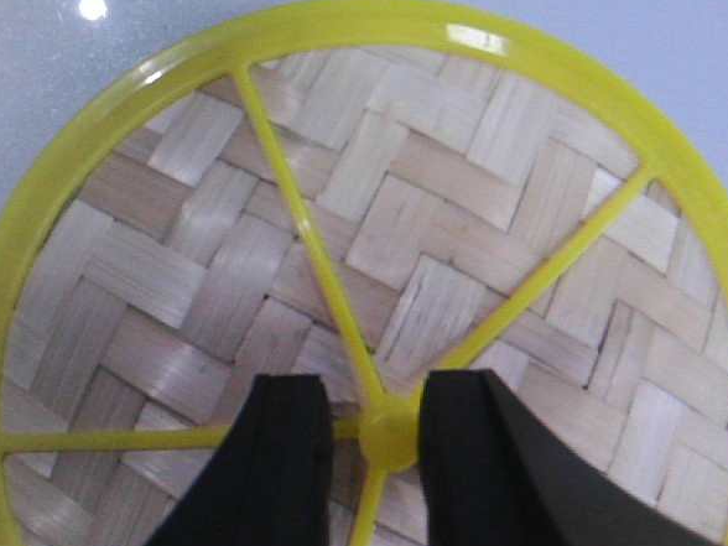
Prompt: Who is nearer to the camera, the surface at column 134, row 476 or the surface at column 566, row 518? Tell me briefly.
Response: Going with the surface at column 566, row 518.

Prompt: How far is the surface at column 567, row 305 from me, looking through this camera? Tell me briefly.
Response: It's roughly 152 mm from the lens.

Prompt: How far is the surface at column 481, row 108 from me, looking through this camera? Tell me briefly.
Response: That's 159 mm.

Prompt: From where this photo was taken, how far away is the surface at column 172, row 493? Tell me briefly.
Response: Somewhere near 145 mm.

